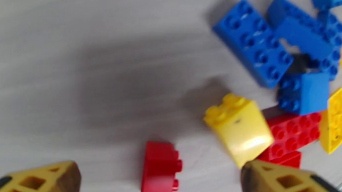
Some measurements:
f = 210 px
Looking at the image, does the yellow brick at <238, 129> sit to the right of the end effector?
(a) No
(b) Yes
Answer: b
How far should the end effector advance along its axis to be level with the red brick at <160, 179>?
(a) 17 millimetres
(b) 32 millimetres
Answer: a
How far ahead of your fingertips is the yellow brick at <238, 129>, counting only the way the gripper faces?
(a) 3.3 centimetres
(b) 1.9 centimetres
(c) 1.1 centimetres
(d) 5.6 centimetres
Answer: a
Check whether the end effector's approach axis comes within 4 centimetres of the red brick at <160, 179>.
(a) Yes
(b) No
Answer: a
